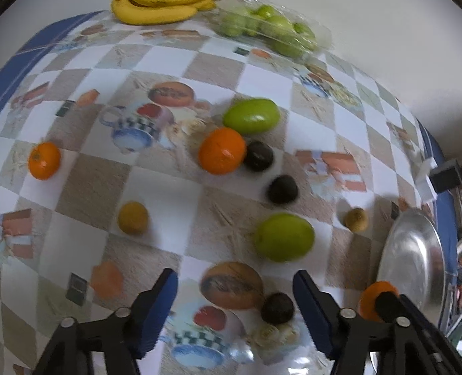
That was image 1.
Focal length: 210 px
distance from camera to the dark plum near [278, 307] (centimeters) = 13.4
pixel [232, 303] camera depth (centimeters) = 14.4
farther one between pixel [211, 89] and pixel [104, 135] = pixel [211, 89]
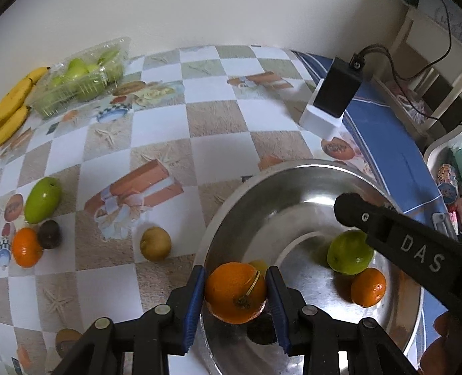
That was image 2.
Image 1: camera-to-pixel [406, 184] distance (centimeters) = 24.6
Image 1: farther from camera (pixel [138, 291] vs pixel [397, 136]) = pixel [397, 136]
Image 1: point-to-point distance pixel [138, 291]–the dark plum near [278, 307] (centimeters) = 11.0
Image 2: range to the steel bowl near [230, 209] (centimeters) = 14.7
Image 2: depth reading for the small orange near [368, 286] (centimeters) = 12.9
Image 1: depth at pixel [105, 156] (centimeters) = 16.5
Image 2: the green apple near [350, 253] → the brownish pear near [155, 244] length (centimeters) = 15.1
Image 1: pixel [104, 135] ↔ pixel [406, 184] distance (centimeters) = 41.8
